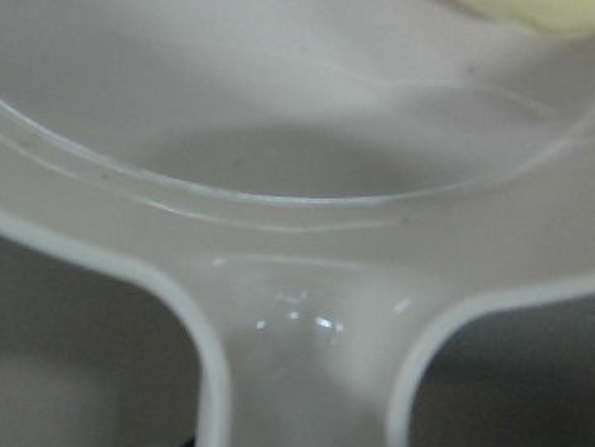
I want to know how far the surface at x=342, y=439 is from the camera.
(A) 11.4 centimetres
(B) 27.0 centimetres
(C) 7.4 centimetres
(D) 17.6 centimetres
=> (A) 11.4 centimetres
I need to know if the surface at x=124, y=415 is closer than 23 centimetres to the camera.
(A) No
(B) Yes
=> (B) Yes
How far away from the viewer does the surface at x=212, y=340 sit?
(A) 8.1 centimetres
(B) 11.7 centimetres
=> (B) 11.7 centimetres
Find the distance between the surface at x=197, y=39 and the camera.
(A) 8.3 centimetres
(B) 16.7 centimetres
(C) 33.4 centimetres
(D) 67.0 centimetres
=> (B) 16.7 centimetres
